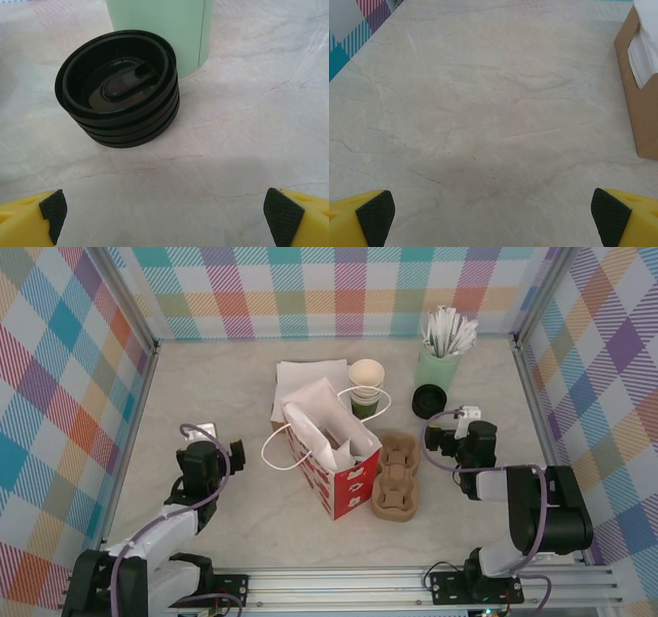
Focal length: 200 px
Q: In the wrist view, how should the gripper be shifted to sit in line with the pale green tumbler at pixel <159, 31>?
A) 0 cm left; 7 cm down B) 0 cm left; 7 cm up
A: B
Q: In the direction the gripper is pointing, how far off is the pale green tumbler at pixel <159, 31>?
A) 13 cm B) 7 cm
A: A
